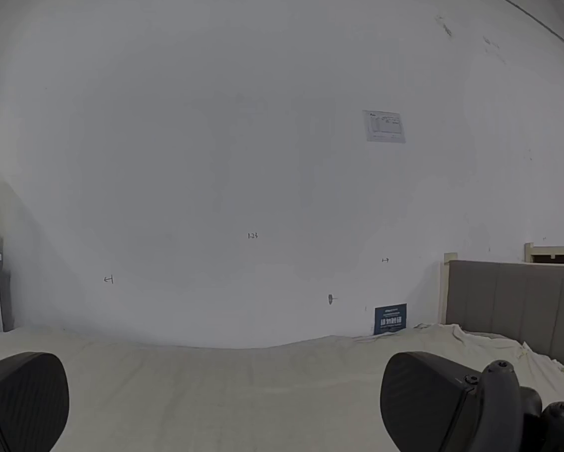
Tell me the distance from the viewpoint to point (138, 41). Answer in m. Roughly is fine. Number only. 1.13
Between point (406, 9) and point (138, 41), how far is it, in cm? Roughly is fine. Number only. 171
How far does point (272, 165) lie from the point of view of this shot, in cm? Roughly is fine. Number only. 121
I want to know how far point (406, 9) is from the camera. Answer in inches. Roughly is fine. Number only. 56
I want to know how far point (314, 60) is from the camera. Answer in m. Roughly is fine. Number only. 1.28
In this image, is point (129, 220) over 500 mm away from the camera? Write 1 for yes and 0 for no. 1
